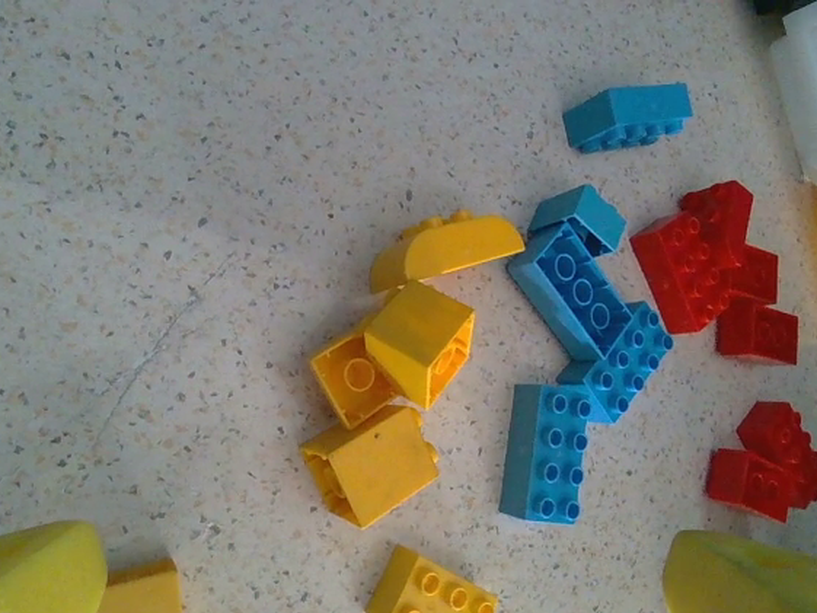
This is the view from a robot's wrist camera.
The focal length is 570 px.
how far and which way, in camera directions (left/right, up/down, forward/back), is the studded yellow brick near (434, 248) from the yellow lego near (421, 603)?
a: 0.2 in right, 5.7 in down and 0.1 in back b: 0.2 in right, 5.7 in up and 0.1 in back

b: 0.2 in right, 5.7 in up and 0.1 in back

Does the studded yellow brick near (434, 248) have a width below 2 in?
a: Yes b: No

a: Yes

